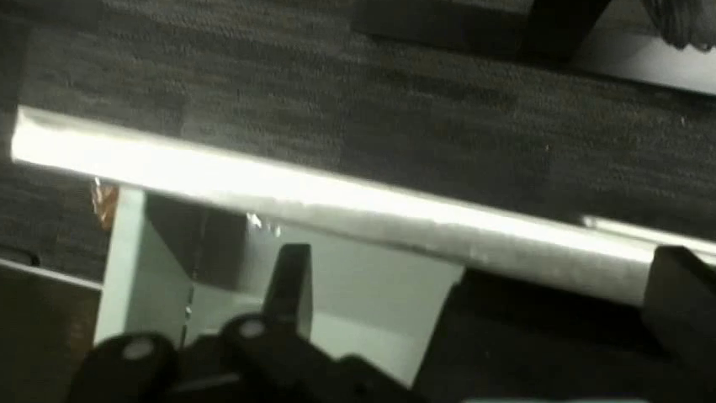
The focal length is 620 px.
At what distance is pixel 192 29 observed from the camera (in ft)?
4.049

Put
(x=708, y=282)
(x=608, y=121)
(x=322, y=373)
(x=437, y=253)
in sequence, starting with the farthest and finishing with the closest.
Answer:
(x=608, y=121) > (x=437, y=253) > (x=708, y=282) > (x=322, y=373)

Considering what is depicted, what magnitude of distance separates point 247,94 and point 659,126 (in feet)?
2.454

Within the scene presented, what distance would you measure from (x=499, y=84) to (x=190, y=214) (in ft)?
3.104

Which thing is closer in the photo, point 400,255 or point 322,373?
point 322,373

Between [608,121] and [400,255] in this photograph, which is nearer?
[400,255]

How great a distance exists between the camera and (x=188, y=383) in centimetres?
10.8

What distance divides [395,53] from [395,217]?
0.977m

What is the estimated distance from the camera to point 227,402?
0.113 metres

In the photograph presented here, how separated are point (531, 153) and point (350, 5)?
1.418 ft

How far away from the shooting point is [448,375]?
25.2cm

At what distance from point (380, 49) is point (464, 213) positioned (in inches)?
38.74

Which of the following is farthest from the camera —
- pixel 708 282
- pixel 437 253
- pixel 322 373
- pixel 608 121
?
pixel 608 121

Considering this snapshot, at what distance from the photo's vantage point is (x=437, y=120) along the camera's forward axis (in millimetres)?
1134

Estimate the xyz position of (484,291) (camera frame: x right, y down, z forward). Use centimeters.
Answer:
(5.2, 3.7, 24.9)

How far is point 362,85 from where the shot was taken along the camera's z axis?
116.3 centimetres

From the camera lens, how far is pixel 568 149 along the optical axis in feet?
3.575

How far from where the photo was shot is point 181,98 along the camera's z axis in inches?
48.28

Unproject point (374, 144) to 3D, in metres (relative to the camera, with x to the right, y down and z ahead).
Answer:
(0.031, -0.105, 1.148)

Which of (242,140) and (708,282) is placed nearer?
(708,282)

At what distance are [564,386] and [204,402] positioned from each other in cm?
17.7

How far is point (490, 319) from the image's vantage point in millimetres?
249

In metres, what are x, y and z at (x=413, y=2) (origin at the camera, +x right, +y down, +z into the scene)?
(0.102, -0.361, 1.149)
